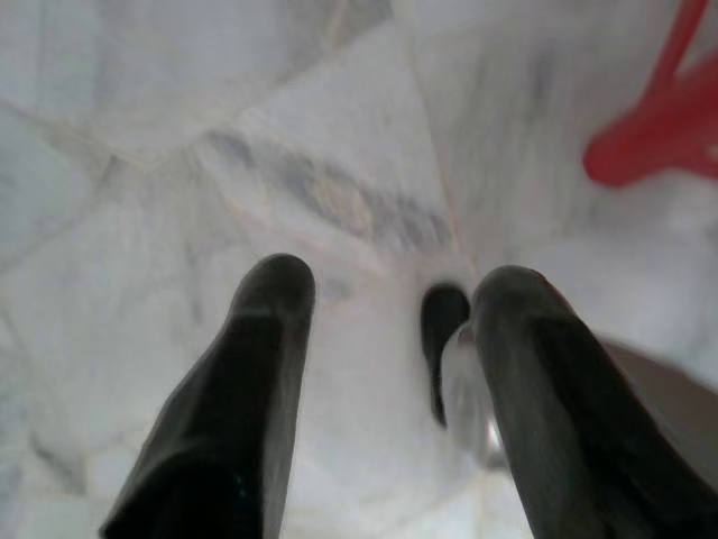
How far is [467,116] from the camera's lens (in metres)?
0.645

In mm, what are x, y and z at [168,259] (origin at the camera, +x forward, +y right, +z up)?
(676, -286, 15)

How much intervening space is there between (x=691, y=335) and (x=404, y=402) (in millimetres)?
402

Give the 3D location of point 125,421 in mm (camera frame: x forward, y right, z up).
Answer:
(676, -352, -225)

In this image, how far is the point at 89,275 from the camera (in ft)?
2.255

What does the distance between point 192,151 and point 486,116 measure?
43.2cm

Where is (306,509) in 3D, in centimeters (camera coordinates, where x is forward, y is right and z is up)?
(64.6, -7.8, -34.0)

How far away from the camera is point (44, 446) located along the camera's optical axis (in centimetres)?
68.5

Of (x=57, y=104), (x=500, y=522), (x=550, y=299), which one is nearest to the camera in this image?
(x=550, y=299)

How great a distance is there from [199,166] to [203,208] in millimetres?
63

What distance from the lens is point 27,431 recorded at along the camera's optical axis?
0.687 m

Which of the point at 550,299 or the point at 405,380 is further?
the point at 405,380

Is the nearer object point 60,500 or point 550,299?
point 550,299

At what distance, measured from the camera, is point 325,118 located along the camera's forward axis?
661mm

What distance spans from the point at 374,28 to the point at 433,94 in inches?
5.23

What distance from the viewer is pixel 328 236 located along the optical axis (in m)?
0.654

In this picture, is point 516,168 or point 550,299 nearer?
point 550,299

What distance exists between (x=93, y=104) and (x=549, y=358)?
811mm

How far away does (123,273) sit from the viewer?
0.682 meters

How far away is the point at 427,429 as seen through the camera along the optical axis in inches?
24.97

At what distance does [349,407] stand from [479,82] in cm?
49.6

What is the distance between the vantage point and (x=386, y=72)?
0.656 m

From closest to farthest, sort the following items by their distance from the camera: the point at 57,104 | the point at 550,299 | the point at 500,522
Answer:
the point at 550,299, the point at 500,522, the point at 57,104
